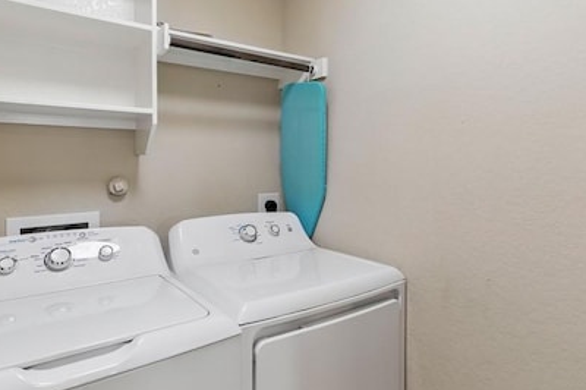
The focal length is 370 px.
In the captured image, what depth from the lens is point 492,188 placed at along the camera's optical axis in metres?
1.11

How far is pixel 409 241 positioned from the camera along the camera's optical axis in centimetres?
137

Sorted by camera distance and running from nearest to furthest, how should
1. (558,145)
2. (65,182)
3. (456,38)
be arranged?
(558,145) < (456,38) < (65,182)

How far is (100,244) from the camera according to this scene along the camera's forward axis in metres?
1.32

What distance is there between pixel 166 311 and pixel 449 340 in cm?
91

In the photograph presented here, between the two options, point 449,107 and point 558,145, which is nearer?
point 558,145

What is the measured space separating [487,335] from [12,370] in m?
1.20

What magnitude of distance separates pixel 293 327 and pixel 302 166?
0.87m

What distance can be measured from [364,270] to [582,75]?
2.86 ft

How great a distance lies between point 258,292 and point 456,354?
697 millimetres

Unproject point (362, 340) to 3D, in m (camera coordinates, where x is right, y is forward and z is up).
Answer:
(0.23, 1.24, -0.47)

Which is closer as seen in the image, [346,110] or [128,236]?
[128,236]

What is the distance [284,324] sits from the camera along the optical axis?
1.08m

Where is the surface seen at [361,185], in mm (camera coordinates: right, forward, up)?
(293, 1571, 46)

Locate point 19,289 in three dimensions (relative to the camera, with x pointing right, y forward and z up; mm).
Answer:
(-797, 1155, -271)

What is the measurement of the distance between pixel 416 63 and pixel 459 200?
0.52m

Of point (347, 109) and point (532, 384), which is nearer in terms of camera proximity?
point (532, 384)

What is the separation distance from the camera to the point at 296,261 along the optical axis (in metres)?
1.49

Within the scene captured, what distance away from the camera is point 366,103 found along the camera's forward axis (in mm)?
1527

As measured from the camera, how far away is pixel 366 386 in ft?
4.14

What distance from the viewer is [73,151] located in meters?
1.49

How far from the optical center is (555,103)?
96 centimetres

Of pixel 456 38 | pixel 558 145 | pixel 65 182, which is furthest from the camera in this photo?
pixel 65 182
